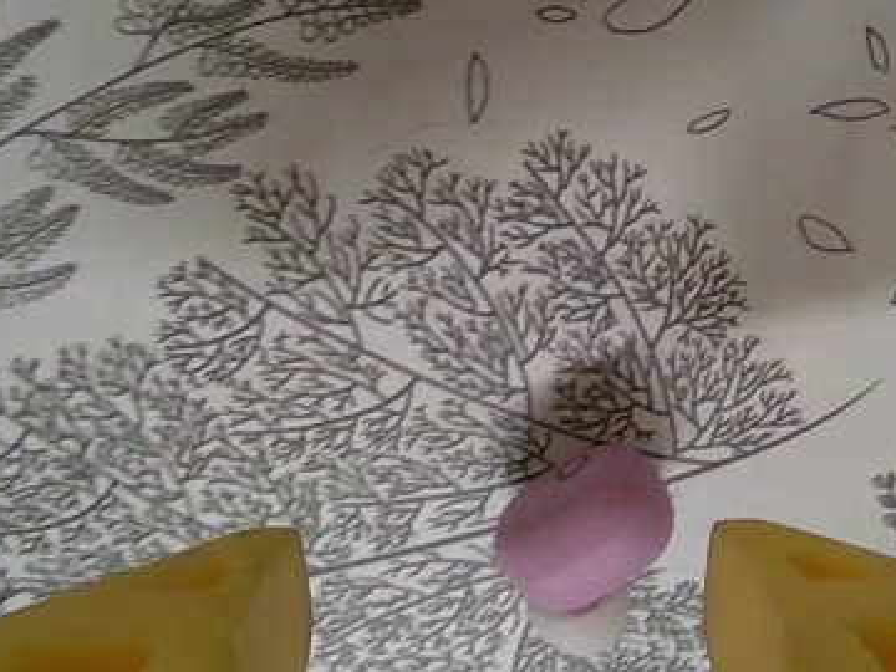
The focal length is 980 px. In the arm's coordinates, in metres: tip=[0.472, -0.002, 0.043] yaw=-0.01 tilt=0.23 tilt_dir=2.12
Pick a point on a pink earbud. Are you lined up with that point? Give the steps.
Pink earbud: at (581, 528)
Going straight down, the gripper lands at: (530, 438)
Offset right in the image ≈ 0.007 m
Offset up in the image ≈ -0.004 m
Image right, in the arm's axes = (cos(yaw), sin(yaw)) = (cos(-0.01), sin(-0.01)) = (1.000, -0.010)
Image up, in the arm's axes = (-sin(yaw), cos(yaw)) = (0.010, 1.000)
Move = offset right × image right + offset up × image up = 0.007 × (1.000, -0.010) + (-0.004) × (0.010, 1.000) = (0.007, -0.004) m
Goal = tip + move = (0.472, -0.002) + (0.007, -0.004) = (0.479, -0.006) m
Length of the move = √(0.007² + (-0.004)²) = 0.008 m
Lined up (within 0.02 m)? 0.008 < 0.02, so yes
